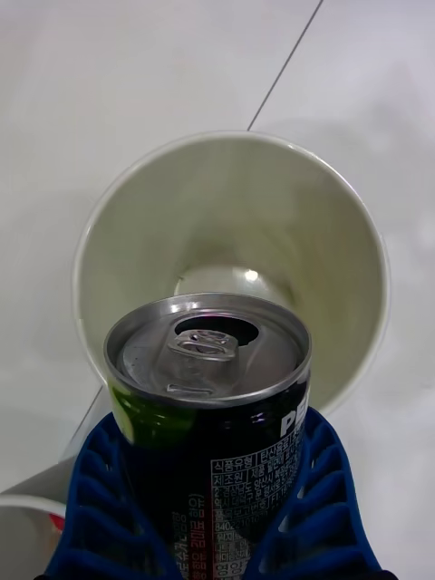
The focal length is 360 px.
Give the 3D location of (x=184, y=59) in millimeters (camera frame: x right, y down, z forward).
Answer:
(-46, -334, 506)

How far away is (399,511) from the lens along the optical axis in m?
0.412

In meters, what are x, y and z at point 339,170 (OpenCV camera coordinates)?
(0.163, -0.160, 0.469)

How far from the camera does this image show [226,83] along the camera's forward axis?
0.497m

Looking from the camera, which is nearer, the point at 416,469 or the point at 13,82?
the point at 416,469

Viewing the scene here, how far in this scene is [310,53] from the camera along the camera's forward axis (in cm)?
49.4

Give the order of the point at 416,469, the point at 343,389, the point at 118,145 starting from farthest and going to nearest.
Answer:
the point at 118,145 → the point at 416,469 → the point at 343,389

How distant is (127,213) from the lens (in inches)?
10.54

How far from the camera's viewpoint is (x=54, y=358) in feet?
1.523

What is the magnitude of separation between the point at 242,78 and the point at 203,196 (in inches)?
11.52

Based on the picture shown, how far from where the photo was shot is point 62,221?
487 millimetres

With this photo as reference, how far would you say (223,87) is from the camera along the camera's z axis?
49.7 cm

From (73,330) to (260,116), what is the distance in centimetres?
38.4

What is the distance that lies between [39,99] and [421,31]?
0.546m

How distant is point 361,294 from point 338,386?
2.74 inches

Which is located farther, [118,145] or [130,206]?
[118,145]

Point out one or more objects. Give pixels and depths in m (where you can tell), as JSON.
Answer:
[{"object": "yellow-green bin", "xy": [299, 217], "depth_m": 0.303}, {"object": "small metal drink can", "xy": [209, 399]}]

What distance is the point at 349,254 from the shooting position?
0.874 feet
